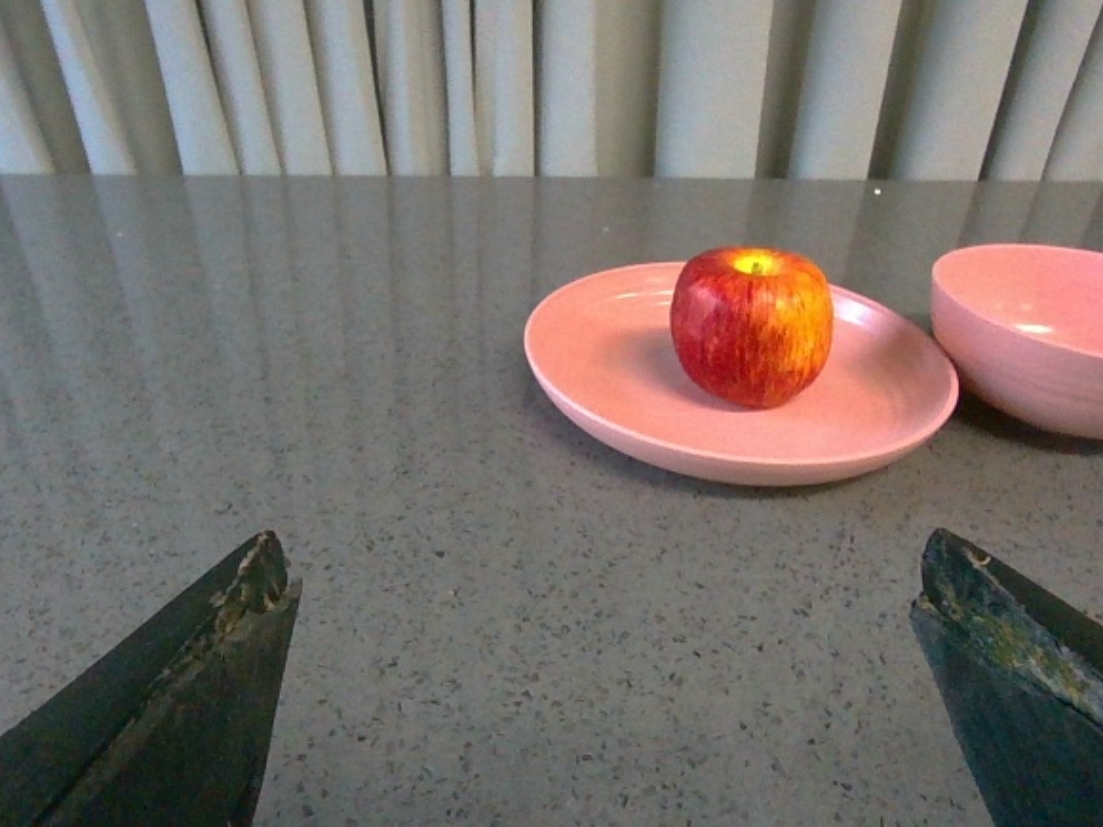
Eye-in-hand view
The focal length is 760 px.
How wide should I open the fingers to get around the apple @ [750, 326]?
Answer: The physical width of the apple @ [750, 326] comes out to 6.8 centimeters.
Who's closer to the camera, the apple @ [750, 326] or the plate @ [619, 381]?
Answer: Between the apple @ [750, 326] and the plate @ [619, 381], the one closer to the camera is the apple.
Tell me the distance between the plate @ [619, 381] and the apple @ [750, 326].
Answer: The actual distance between the plate @ [619, 381] and the apple @ [750, 326] is close to 7.6 centimeters.
